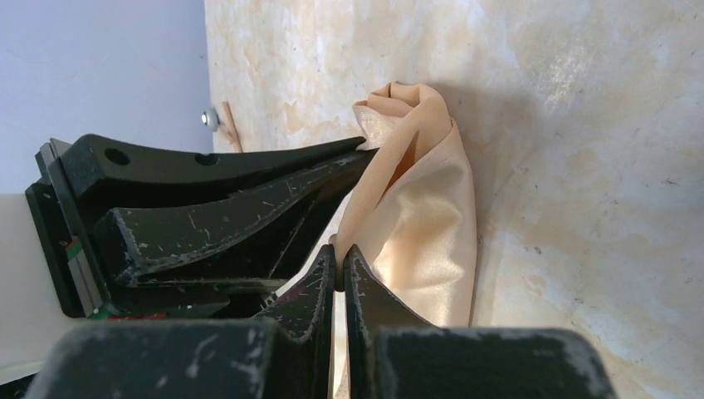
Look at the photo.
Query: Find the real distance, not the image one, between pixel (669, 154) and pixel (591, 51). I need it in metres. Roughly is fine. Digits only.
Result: 0.04
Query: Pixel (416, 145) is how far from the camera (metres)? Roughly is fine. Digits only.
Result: 0.15
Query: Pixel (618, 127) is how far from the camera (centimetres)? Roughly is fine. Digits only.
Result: 11
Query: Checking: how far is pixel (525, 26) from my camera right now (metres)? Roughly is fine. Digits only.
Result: 0.13
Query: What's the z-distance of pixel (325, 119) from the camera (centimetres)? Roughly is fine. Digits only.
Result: 27
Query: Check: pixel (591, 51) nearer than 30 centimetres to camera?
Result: yes
